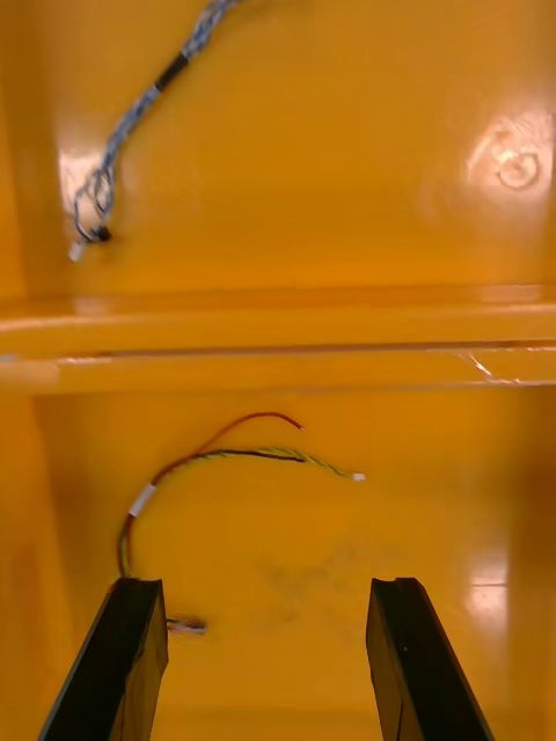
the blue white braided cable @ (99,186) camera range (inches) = 9.0
